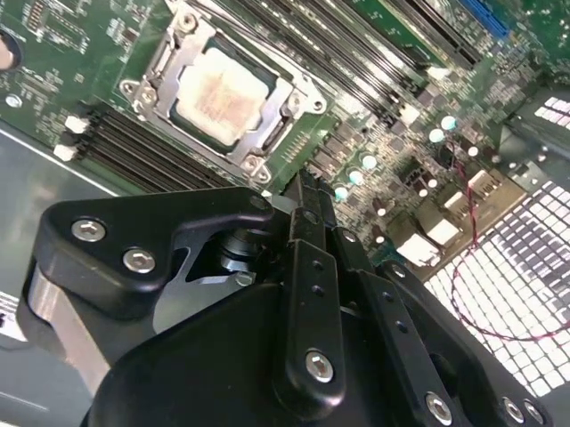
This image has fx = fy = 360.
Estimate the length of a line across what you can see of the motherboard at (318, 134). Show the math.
Physical size: about 28.9 cm
Opposite edges: (27, 134), (500, 134)
Size in the image = 500 - 27 = 473 px
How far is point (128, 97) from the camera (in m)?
0.203
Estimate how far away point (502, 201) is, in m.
0.203
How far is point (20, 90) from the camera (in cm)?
20.2
